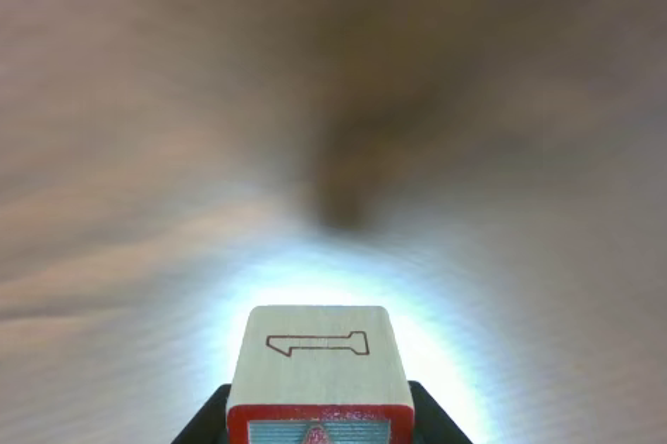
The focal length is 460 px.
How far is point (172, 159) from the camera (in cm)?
14.5
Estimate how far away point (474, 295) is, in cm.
14.5
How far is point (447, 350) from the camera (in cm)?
15.2
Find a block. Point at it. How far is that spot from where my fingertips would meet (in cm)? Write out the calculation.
Where the fingertips would meet: at (312, 419), depth: about 9.5 cm
Block: at (319, 406), depth: about 7.0 cm
Forward = object depth - fingertip depth = 7.0 - 9.5 = -2.5 cm
Right of the fingertips: about 0.1 cm
Down from the fingertips: about -1.1 cm
Total distance = sqrt(forward^2 + right^2 + down^2) = sqrt((-2.5)^2 + 0.1^2 + (-1.1)^2) = 2.7 cm
